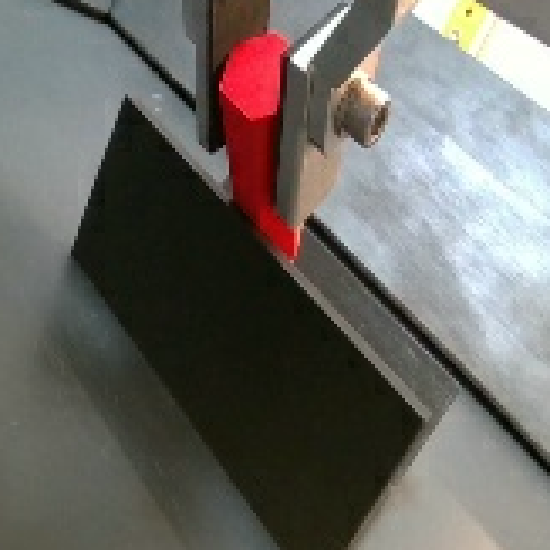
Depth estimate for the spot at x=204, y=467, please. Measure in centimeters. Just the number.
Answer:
15.2
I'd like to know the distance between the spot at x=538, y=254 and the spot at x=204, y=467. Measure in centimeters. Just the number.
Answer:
31.2
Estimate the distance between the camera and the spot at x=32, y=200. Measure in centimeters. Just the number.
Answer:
19.4
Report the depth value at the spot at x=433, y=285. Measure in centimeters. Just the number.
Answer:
37.2
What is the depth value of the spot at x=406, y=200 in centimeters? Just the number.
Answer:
40.1
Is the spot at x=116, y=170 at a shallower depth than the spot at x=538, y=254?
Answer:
yes
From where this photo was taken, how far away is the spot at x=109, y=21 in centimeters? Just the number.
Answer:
49.5
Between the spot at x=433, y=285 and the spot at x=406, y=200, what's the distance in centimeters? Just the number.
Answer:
5.6
